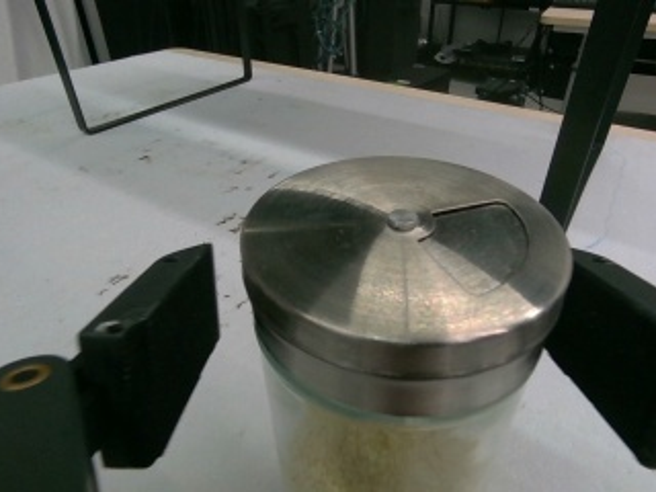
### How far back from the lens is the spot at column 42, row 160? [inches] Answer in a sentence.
The camera is separated from the spot at column 42, row 160 by 13.1in.

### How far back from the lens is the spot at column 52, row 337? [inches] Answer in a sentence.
The camera is separated from the spot at column 52, row 337 by 7.4in.

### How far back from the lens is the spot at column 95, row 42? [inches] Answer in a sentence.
The camera is separated from the spot at column 95, row 42 by 68.3in.

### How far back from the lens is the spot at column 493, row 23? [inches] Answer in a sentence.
The camera is separated from the spot at column 493, row 23 by 114.8in.

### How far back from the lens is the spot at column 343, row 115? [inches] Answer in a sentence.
The camera is separated from the spot at column 343, row 115 by 15.8in.

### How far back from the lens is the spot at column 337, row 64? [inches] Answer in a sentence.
The camera is separated from the spot at column 337, row 64 by 93.1in.

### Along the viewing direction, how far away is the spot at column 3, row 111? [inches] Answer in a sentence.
The camera is separated from the spot at column 3, row 111 by 16.8in.

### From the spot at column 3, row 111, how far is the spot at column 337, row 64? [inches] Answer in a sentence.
The 3D distance between the spot at column 3, row 111 and the spot at column 337, row 64 comes to 84.3in.

